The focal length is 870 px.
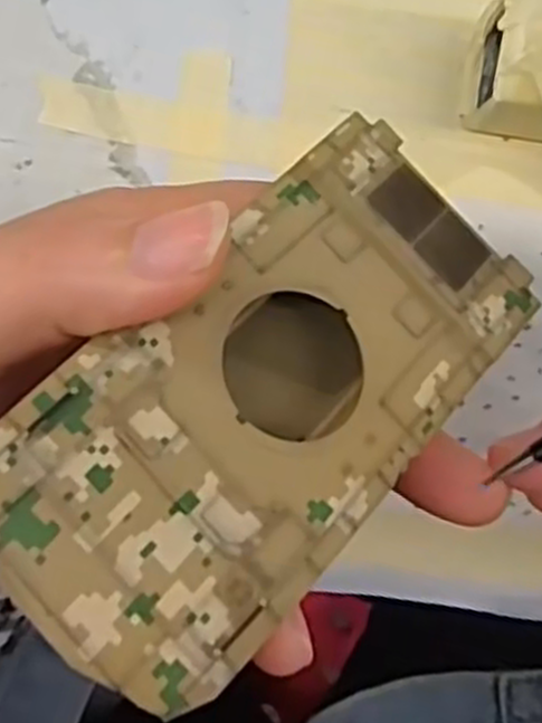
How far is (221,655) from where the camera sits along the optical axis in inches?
5.32

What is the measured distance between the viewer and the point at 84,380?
0.440 ft

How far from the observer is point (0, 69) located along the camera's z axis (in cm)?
24.6

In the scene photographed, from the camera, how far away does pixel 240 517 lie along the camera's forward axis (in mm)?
137

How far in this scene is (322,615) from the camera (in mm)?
562

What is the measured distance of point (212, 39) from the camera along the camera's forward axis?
246 mm

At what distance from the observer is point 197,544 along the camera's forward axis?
0.136 meters

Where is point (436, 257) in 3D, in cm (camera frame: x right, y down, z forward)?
(3.0, -1.9, 15.6)

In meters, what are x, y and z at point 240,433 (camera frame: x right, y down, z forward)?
(-0.005, 0.010, 0.140)

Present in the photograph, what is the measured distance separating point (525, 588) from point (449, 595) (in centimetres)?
2.1

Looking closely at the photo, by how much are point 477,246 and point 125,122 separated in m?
0.129

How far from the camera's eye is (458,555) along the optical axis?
10.07 inches

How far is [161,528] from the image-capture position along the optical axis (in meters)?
0.135

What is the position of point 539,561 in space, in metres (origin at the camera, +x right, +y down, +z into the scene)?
(0.074, 0.053, 0.257)

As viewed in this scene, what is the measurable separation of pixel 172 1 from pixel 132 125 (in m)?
0.040

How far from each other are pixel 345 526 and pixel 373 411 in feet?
0.061
